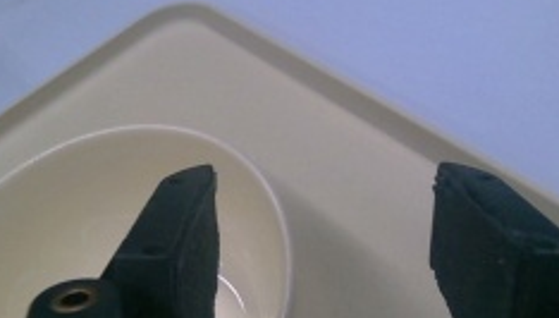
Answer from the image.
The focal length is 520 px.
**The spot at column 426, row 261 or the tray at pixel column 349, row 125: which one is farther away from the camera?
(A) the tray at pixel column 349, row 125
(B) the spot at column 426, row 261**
A

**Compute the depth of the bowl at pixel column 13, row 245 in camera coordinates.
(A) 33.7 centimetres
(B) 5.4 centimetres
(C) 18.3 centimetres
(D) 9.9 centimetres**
C

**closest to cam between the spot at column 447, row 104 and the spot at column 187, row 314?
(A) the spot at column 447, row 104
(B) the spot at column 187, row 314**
B

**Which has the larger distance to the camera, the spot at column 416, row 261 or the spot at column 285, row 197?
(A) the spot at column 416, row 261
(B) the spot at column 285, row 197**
B

